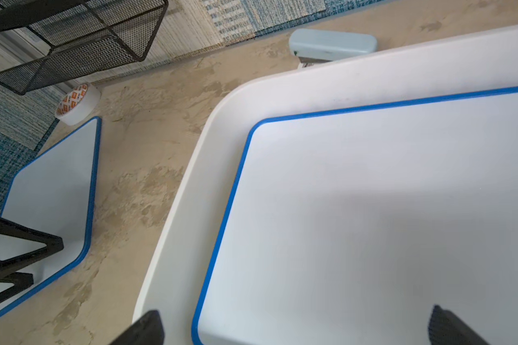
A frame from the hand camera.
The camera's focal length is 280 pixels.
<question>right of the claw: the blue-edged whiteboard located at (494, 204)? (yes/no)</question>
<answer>yes</answer>
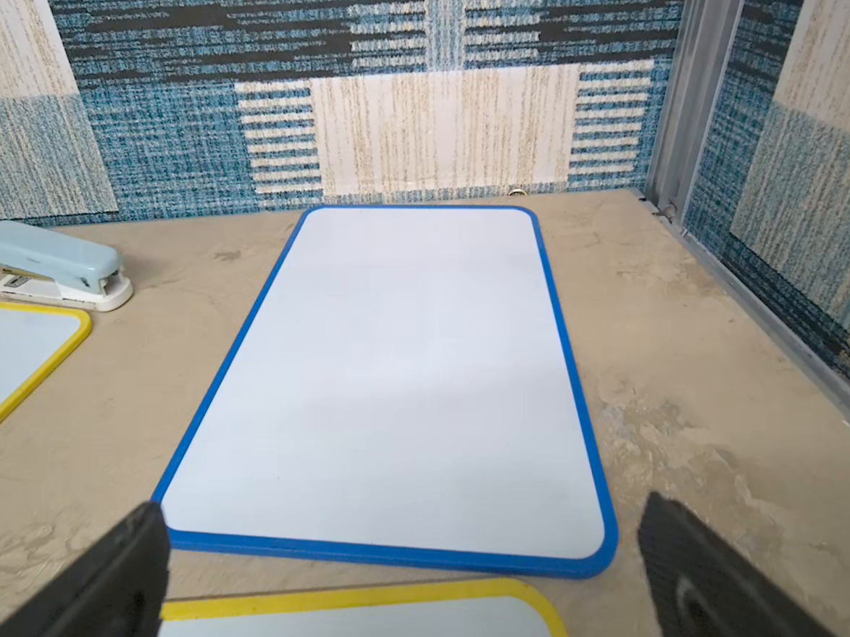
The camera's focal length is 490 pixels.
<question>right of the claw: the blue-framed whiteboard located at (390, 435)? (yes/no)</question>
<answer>no</answer>
